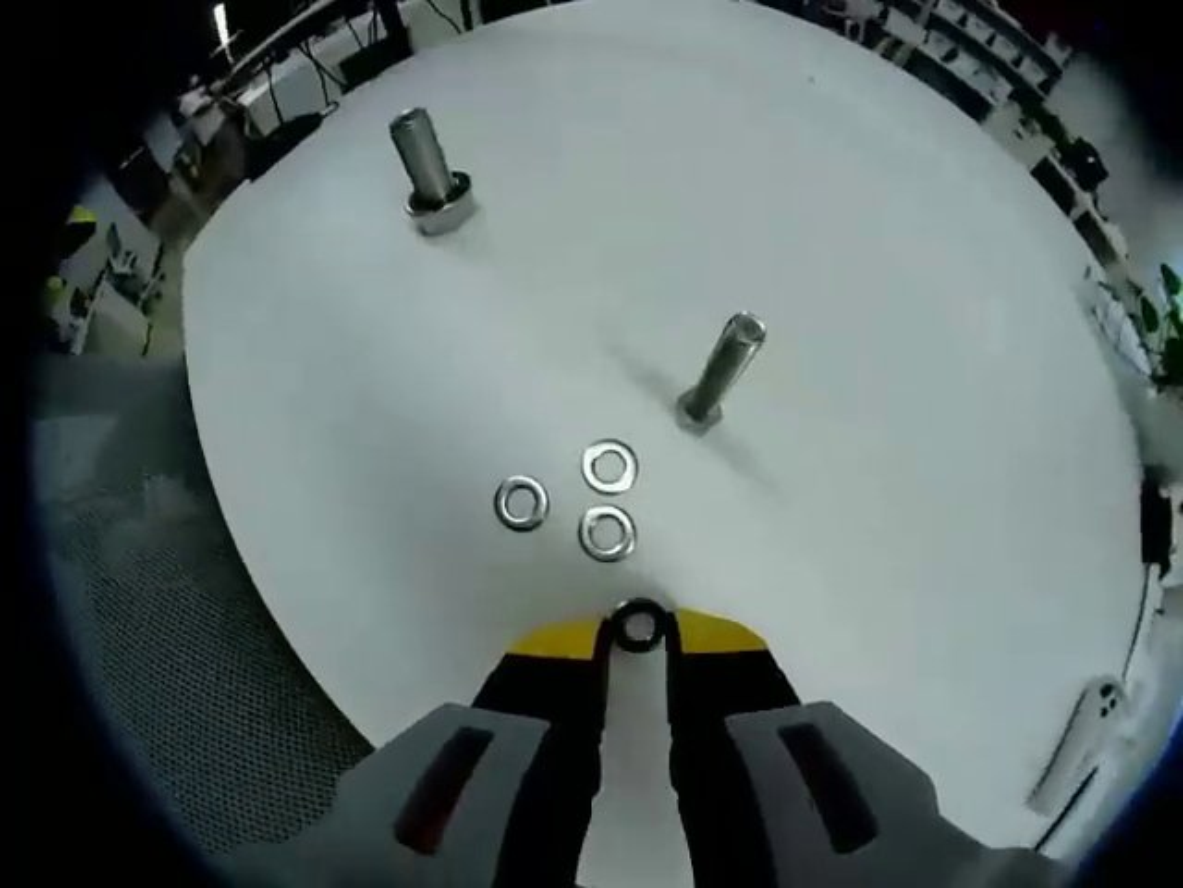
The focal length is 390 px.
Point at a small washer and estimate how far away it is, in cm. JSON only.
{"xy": [610, 444], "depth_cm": 13.7}
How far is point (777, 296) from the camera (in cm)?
15.6
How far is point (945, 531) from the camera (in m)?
0.129
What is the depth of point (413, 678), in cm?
11.3
